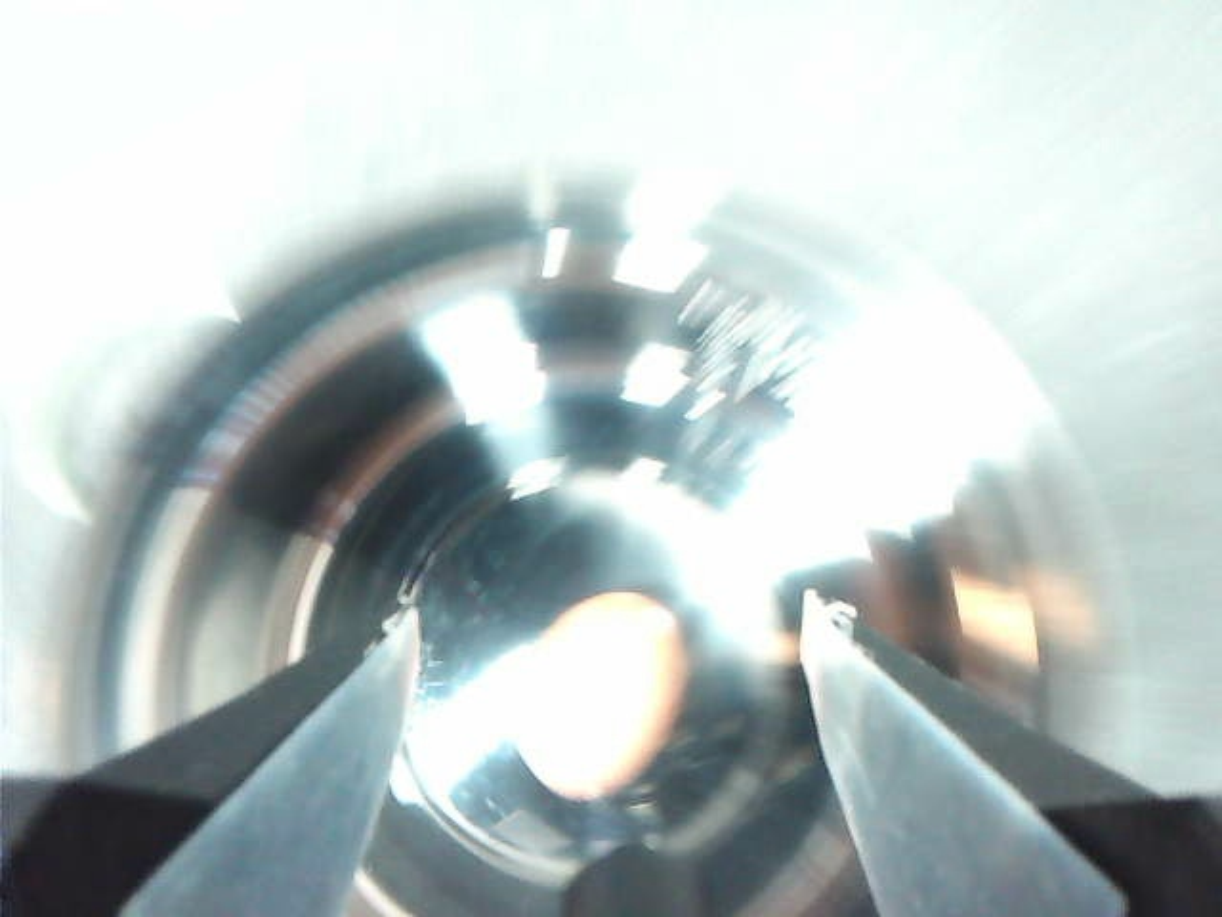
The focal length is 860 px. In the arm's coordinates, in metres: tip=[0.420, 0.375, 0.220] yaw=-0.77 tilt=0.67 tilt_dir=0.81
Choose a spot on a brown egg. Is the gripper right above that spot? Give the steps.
Brown egg: at (608, 667)
Going straight down, the gripper lands at: (623, 671)
Gap right in the picture ≈ -0.005 m
Gap up in the picture ≈ 0.001 m
Picture right, in the arm's axes = (cos(yaw), sin(yaw)) = (cos(-0.77), sin(-0.77)) = (0.718, -0.696)
Picture up, in the arm's axes = (-sin(yaw), cos(yaw)) = (0.696, 0.718)
Move = gap right * picture right + gap up * picture up = -0.005 * (0.718, -0.696) + 0.001 * (0.696, 0.718) = (-0.003, 0.004) m
Goal = tip + move = (0.420, 0.375) + (-0.003, 0.004) = (0.417, 0.379) m
Length of the move = sqrt((-0.003)^2 + 0.004^2) = 0.005 m
Lined up (within 0.02 m)? 0.005 < 0.02, so yes
